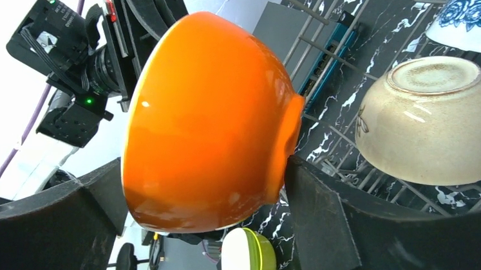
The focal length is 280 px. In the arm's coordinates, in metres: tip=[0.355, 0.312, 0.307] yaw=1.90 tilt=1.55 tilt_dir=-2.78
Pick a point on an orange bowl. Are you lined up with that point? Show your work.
Orange bowl: pixel (216, 105)
Going straight down, the gripper lands at: (476, 234)
Gap right in the picture ~ 0.047 m (as if seen from straight overhead; perspective puts the point's pixel left of the landing spot)
Gap up in the picture ~ -0.008 m (as if seen from straight overhead; perspective puts the point's pixel above the landing spot)
Picture right, in the arm's axes = (cos(yaw), sin(yaw)) = (cos(1.90), sin(1.90)) = (-0.323, 0.946)
Picture up, in the arm's axes = (-sin(yaw), cos(yaw)) = (-0.946, -0.323)
Move = gap right * picture right + gap up * picture up = 0.047 * (-0.323, 0.946) + (-0.008) * (-0.946, -0.323) = (-0.008, 0.047) m
Goal = tip + move = (0.355, 0.312) + (-0.008, 0.047) = (0.347, 0.359) m
Length of the move = sqrt((-0.008)**2 + 0.047**2) = 0.048 m
Lined up (within 0.02 m)? 0.048 >= 0.02, so no
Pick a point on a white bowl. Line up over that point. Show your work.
White bowl: pixel (426, 124)
Going straight down, the gripper lands at: (476, 234)
Gap right in the picture ~ 0.053 m (as if seen from straight overhead; perspective puts the point's pixel left of the landing spot)
Gap up in the picture ~ 0.045 m
Picture right, in the arm's axes = (cos(yaw), sin(yaw)) = (cos(1.90), sin(1.90)) = (-0.323, 0.946)
Picture up, in the arm's axes = (-sin(yaw), cos(yaw)) = (-0.946, -0.323)
Move = gap right * picture right + gap up * picture up = 0.053 * (-0.323, 0.946) + 0.045 * (-0.946, -0.323) = (-0.060, 0.036) m
Goal = tip + move = (0.355, 0.312) + (-0.060, 0.036) = (0.295, 0.348) m
Length of the move = sqrt((-0.060)**2 + 0.036**2) = 0.070 m
Lined up already (within 0.02 m)? 0.070 >= 0.02, so no
